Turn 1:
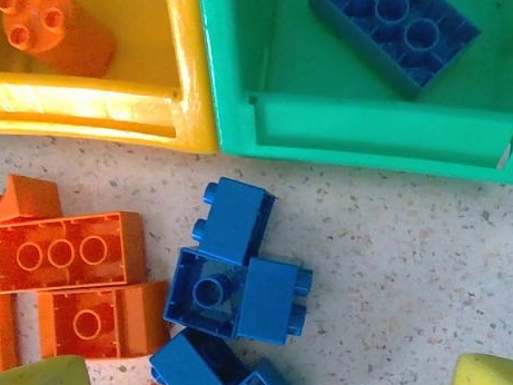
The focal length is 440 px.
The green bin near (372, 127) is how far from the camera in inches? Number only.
6.1
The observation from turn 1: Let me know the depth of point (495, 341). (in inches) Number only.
7.1
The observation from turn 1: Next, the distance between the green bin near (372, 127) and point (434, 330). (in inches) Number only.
3.8
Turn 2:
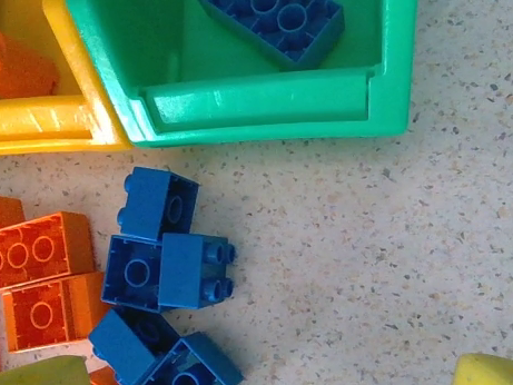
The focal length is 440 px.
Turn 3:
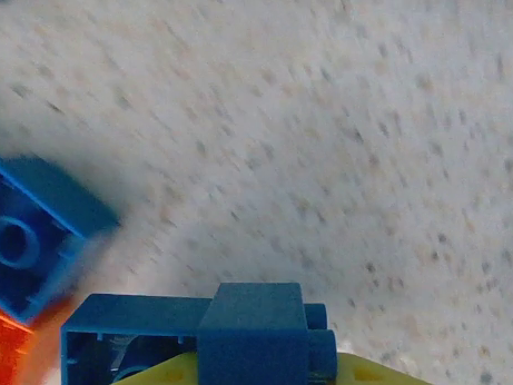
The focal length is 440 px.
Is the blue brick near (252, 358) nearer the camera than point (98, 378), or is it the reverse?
blue brick near (252, 358)
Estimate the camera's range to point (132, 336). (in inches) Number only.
3.9
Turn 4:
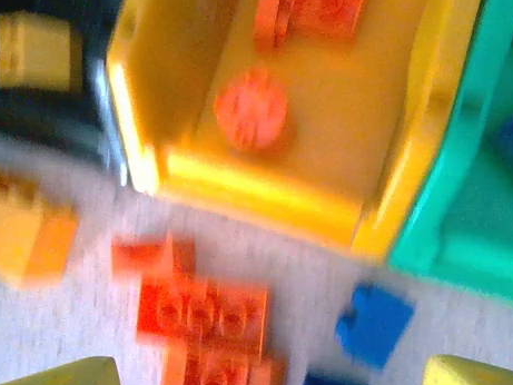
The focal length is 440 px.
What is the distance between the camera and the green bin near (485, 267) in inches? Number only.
6.5
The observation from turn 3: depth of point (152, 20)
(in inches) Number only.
4.8
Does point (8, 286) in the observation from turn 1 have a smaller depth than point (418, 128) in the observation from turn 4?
nope
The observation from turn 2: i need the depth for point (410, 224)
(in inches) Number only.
7.6
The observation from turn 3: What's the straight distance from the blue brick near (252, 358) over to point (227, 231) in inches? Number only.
2.2
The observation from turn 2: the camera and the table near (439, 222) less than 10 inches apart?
yep
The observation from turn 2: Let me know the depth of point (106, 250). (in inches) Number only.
9.1
